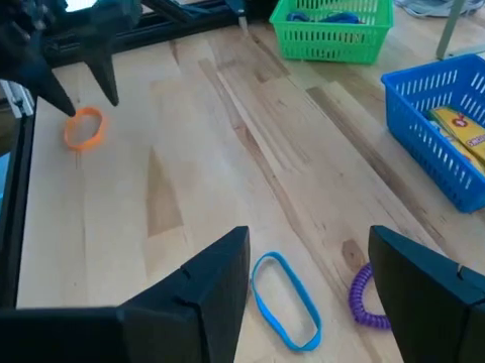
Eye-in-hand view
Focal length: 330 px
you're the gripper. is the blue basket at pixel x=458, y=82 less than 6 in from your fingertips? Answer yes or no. No.
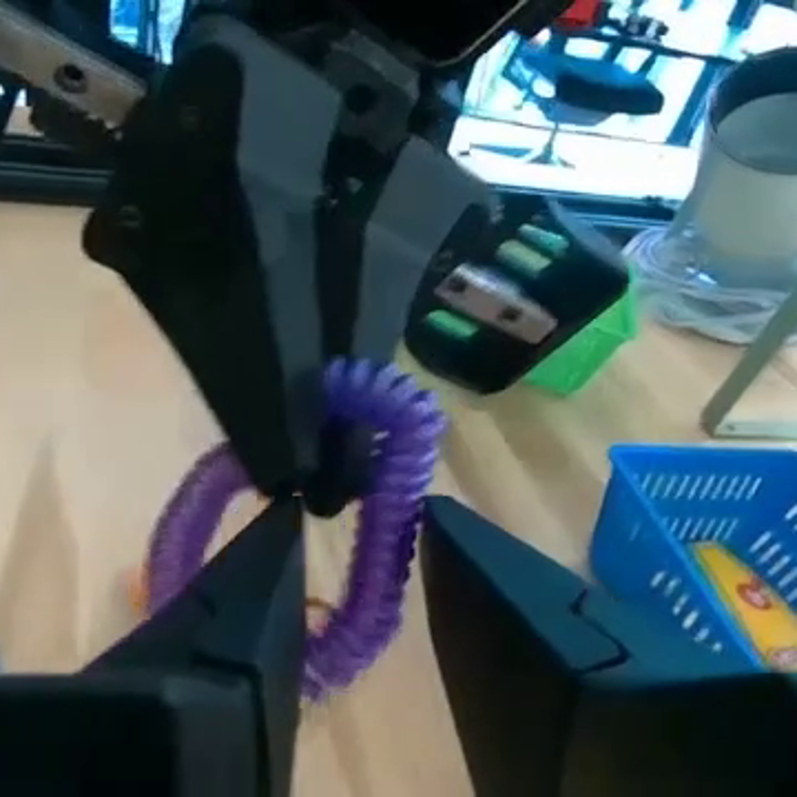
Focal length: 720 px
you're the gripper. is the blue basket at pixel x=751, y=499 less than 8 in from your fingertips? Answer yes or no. No.
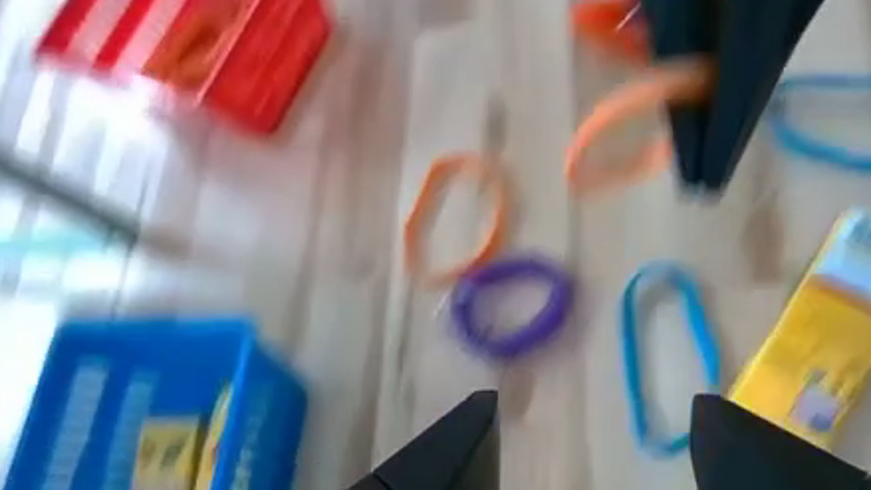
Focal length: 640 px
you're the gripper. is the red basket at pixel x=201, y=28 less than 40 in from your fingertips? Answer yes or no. Yes.
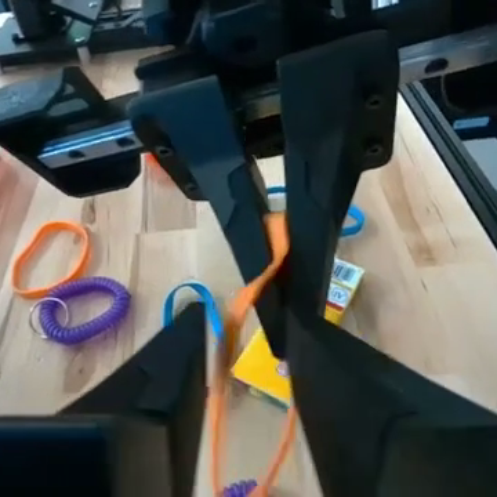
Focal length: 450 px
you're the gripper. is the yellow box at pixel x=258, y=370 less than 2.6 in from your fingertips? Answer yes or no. No.
